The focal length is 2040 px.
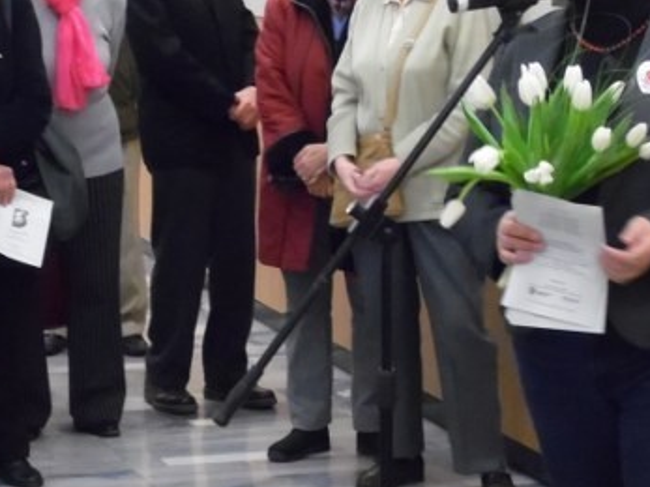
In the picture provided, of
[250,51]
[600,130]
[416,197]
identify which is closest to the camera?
[600,130]

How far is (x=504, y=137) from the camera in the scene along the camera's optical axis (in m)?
3.11

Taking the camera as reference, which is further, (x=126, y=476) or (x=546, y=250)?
(x=126, y=476)

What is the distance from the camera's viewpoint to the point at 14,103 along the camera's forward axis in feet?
17.2

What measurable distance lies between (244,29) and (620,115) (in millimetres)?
3328

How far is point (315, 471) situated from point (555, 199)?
2.81 metres

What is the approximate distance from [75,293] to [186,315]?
453 millimetres

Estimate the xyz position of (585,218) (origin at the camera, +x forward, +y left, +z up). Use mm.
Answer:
(3036, -387, 37)

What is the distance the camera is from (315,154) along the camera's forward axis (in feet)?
18.4

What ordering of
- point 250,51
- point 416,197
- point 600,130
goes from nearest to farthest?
point 600,130 < point 416,197 < point 250,51

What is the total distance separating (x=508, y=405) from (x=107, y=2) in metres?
1.65

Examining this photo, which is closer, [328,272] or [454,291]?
[328,272]

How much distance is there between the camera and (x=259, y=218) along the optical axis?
19.5 ft

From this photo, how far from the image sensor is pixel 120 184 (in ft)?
19.7

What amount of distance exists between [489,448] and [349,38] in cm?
113

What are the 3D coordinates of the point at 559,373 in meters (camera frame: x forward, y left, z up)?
(3.22, -0.37, -0.21)

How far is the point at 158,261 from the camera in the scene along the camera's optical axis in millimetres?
6334

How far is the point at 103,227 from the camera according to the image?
5950 millimetres

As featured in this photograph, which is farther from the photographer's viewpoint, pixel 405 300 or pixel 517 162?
pixel 405 300

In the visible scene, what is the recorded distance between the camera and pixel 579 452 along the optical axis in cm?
324

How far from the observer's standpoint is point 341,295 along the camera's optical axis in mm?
6933

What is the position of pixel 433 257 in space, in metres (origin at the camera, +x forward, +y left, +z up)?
(5.28, -0.28, -0.04)

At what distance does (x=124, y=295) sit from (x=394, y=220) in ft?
7.82
